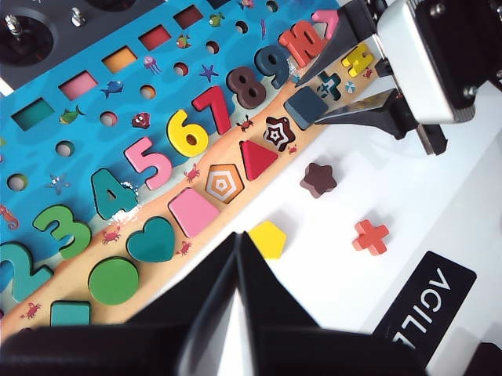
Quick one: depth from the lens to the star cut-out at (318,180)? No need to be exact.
34 centimeters
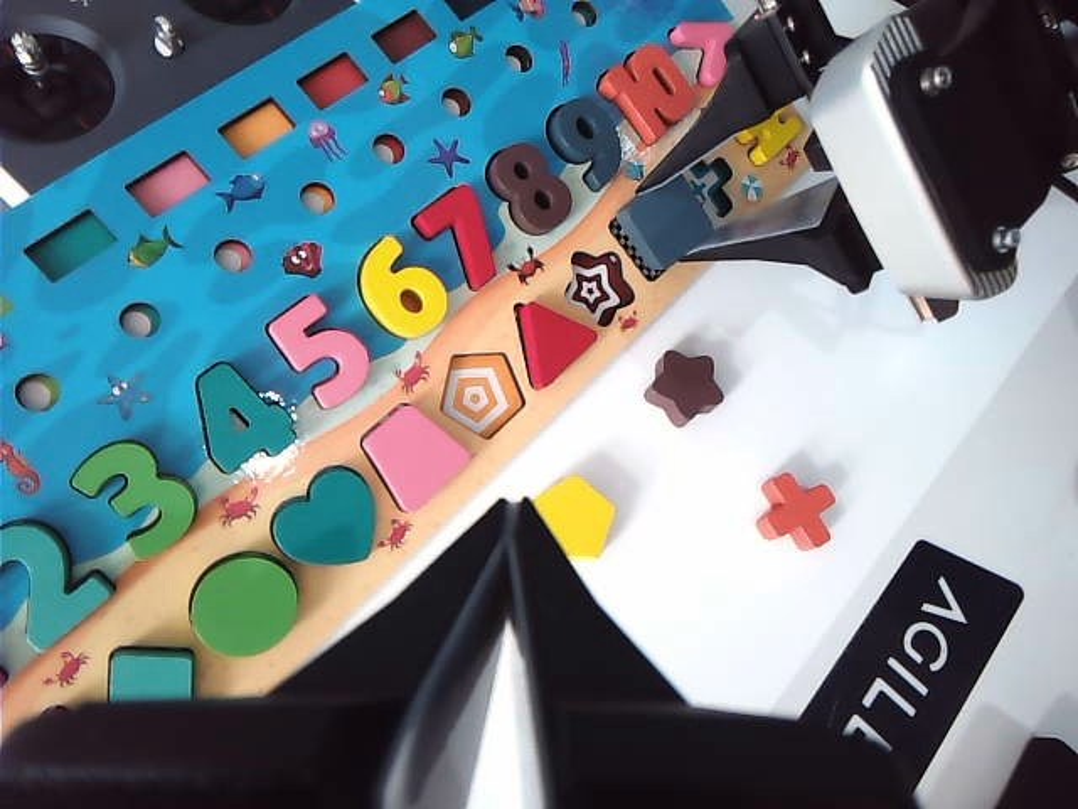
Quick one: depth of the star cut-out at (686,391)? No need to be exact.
34 centimeters
